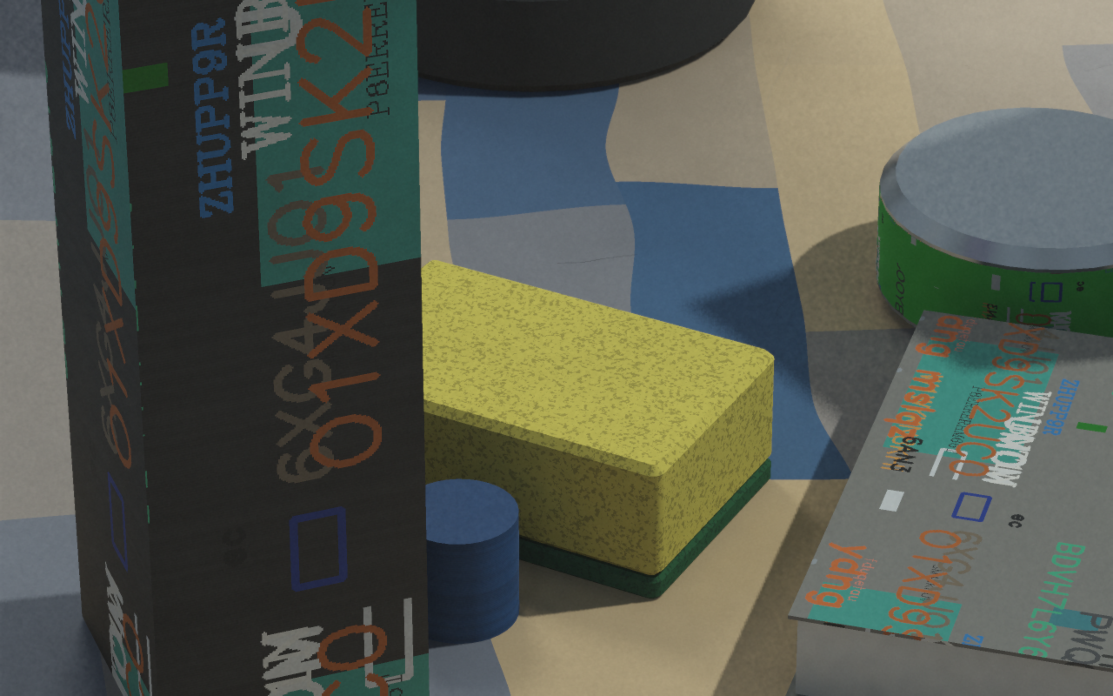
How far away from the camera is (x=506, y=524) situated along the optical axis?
3.394ft

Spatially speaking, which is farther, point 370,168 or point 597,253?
point 597,253

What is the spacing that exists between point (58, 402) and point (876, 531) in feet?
0.74

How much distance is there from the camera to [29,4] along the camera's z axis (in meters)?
1.33

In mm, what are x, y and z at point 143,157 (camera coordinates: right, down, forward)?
(-85, -39, 918)

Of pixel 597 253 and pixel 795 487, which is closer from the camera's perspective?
pixel 795 487

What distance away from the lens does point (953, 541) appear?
1.04m

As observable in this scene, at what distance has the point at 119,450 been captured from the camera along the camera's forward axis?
97.6 centimetres

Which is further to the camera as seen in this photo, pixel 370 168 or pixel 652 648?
pixel 652 648

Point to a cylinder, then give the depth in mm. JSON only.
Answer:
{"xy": [471, 560], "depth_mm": 1030}

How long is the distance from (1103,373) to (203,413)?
0.26 m

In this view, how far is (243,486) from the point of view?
967 millimetres

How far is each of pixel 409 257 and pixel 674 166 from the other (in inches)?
11.71

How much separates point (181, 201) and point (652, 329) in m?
0.20

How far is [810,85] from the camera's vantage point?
1284 mm

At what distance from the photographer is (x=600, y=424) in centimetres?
105.5

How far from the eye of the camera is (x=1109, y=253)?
113.3cm

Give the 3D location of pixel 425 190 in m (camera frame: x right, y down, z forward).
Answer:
(-0.036, -0.044, 1.231)
